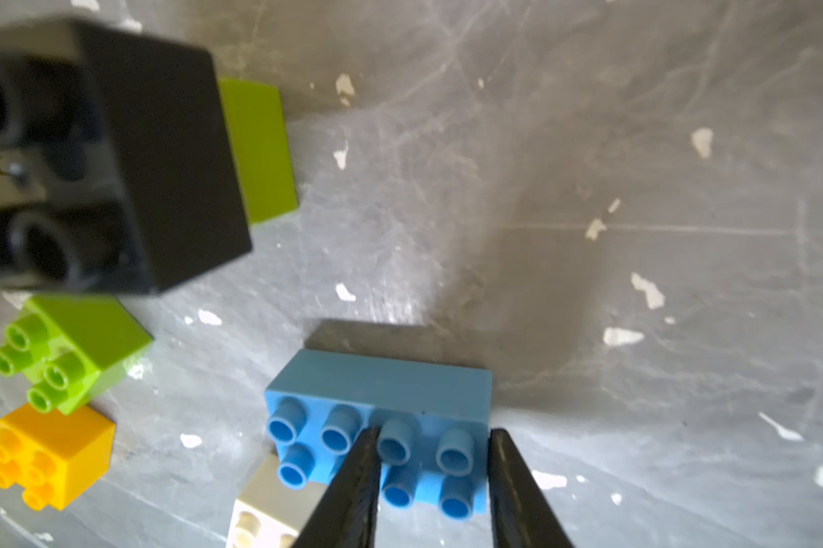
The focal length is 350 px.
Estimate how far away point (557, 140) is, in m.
0.086
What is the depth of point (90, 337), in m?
0.120
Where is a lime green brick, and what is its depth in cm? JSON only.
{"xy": [75, 341], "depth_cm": 11.7}
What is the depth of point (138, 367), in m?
0.141
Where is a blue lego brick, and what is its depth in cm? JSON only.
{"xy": [332, 394], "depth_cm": 9.7}
